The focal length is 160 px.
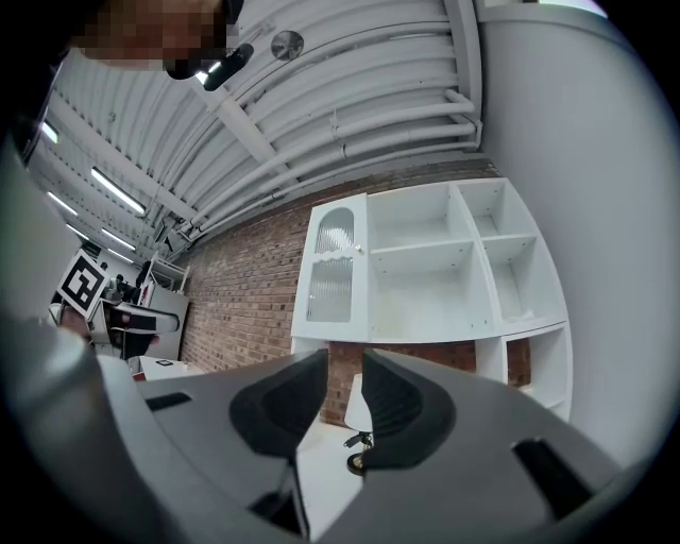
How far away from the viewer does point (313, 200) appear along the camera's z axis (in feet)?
4.761

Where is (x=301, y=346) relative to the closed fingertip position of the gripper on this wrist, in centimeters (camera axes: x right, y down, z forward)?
(-16.1, 25.7, 50.2)

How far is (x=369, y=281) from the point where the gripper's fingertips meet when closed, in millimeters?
471

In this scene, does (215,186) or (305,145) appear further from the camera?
(215,186)

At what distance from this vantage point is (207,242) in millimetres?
2315

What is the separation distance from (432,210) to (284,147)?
1616 millimetres

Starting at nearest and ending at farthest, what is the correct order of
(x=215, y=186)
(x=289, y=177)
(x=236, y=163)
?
(x=289, y=177), (x=236, y=163), (x=215, y=186)

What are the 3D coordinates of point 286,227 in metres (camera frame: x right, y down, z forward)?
(-0.527, -0.407, 1.439)

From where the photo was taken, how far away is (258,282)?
1287mm

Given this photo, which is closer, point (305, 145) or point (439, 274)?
point (439, 274)

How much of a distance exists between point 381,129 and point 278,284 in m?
1.456

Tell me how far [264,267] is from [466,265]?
1.427 metres

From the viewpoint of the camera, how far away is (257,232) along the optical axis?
1640mm

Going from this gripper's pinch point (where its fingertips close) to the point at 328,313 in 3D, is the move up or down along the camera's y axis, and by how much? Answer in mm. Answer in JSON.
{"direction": "down", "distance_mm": 102}

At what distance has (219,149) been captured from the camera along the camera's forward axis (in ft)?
4.255

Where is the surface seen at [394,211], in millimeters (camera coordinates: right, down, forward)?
(279, -315, 803)

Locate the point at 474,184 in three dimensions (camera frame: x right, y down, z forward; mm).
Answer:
(608, -400, 562)

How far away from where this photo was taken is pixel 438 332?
616mm

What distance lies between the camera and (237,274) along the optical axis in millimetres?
1483

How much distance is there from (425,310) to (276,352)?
92.8 centimetres

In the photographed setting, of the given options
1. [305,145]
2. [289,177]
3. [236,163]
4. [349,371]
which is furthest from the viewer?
[236,163]

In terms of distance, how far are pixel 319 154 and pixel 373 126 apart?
542mm

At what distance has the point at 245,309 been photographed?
1221 mm

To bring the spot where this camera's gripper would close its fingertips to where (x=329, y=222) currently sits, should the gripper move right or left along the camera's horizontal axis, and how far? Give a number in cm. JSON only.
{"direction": "left", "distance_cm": 5.2}

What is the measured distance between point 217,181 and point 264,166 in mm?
1171

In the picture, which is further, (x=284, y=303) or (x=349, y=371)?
(x=284, y=303)

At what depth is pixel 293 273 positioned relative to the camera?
115.8 cm
